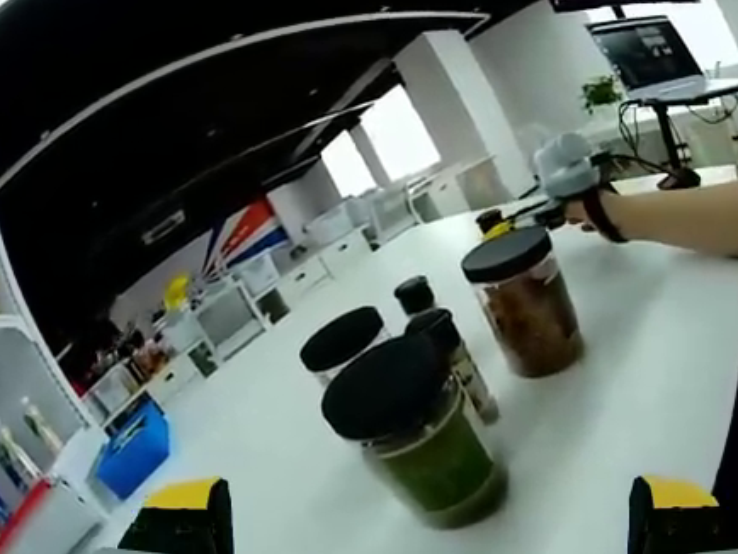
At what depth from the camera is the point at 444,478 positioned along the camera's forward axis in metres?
0.187

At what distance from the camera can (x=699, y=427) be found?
14.6 centimetres

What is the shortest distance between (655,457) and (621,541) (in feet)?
0.211

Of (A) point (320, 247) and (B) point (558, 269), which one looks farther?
(A) point (320, 247)

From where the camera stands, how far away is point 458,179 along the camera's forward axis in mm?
3510

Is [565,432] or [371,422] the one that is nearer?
[371,422]

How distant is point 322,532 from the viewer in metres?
0.261

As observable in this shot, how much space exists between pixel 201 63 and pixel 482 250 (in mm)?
3344

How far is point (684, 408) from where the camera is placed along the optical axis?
168 mm

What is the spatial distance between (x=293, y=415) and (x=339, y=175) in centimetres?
627.4

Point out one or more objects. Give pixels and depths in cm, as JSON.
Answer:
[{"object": "white table", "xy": [604, 459], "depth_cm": 18.2}]

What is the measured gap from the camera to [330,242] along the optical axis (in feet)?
9.339

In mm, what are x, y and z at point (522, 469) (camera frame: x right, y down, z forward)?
(110, 142, 219)

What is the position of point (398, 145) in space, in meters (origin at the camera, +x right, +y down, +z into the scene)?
(0.429, -2.174, 5.640)

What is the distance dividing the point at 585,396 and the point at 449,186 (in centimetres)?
322.2

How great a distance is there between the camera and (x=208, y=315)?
2.264 meters

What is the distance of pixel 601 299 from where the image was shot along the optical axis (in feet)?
1.148

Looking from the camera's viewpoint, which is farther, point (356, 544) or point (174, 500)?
point (356, 544)
